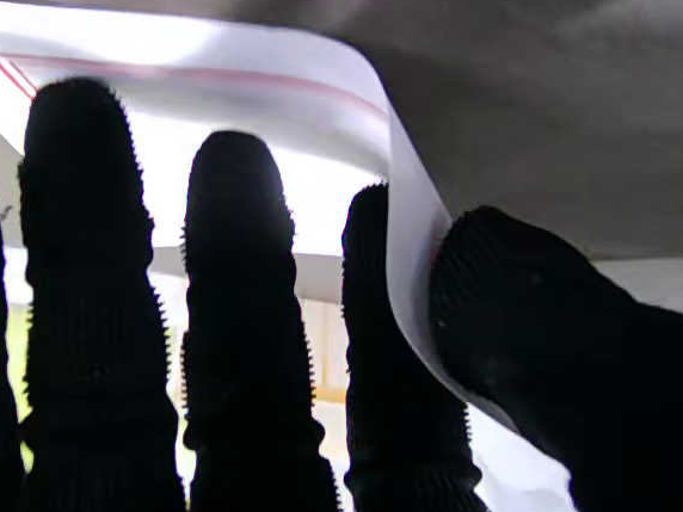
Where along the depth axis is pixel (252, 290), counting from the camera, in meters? 0.104 m
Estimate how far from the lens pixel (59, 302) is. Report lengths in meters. 0.084 m
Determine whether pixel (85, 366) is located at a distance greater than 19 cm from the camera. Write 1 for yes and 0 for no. 0
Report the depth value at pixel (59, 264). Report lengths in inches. 3.4 in
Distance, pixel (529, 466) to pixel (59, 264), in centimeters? 54.4 cm
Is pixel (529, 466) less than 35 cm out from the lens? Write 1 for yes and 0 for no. 0
